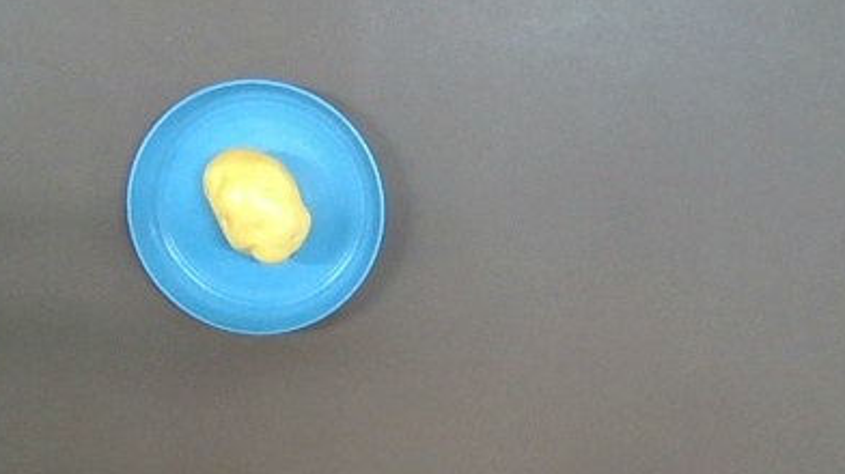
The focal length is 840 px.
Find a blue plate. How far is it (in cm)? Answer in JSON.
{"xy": [231, 291], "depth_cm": 66.4}
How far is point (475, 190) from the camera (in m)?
0.66
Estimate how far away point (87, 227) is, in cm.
66.9
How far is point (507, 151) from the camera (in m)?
0.66
